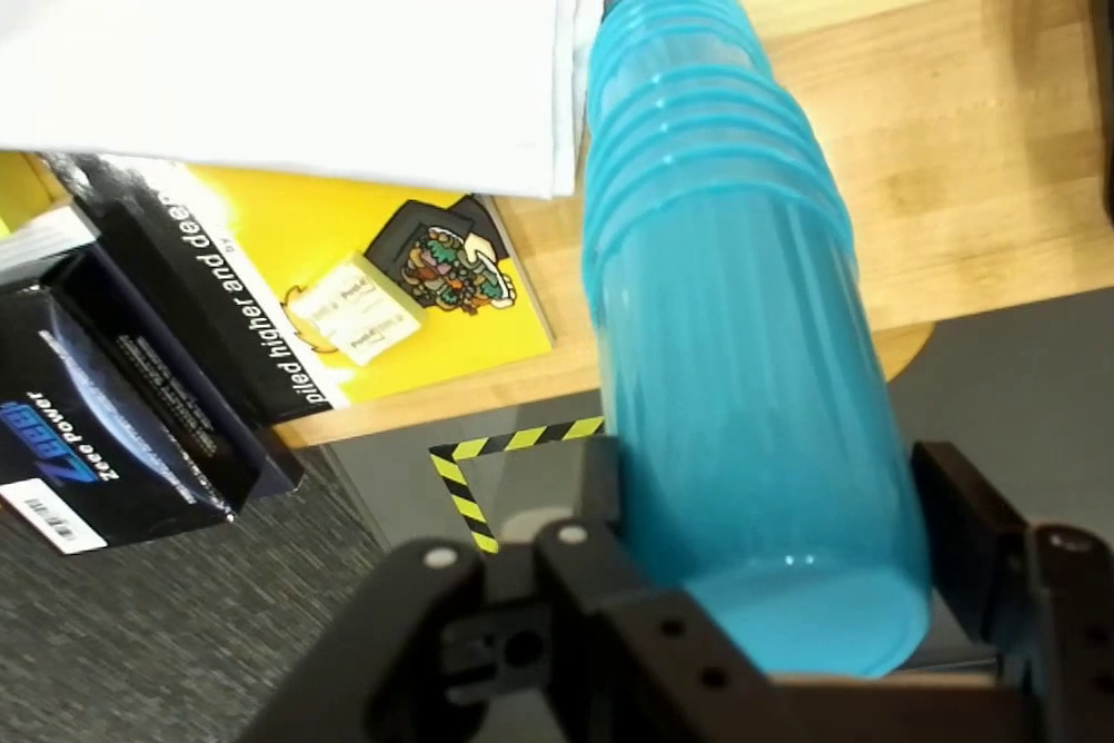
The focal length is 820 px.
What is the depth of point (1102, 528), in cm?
191.4
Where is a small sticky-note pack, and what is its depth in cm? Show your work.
Location: (362, 313)
Opposite edges: (320, 278), (396, 343)
Apparent size = sqrt((396 - 320)^2 + (343 - 278)^2) = 100 px
Real size: about 5.2 cm
Distance from the camera = focal length * real size / apparent size = 820 * 5.2 / 100 = 42.6 cm
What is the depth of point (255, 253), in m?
0.42
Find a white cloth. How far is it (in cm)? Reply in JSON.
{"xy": [417, 92], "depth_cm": 35.4}
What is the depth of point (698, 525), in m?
0.14
